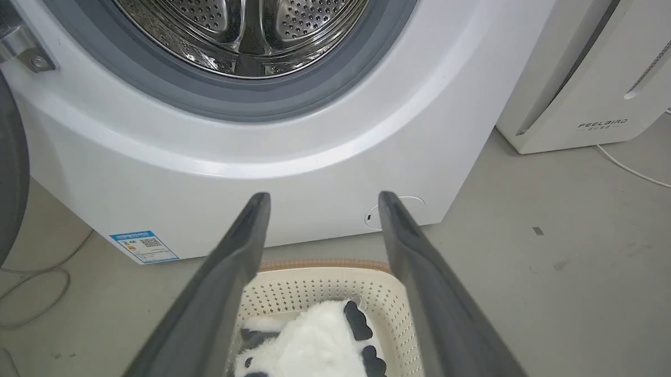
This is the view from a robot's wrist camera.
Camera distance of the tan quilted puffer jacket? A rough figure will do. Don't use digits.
No tan quilted puffer jacket visible.
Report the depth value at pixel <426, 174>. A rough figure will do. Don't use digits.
Forty-three centimetres.
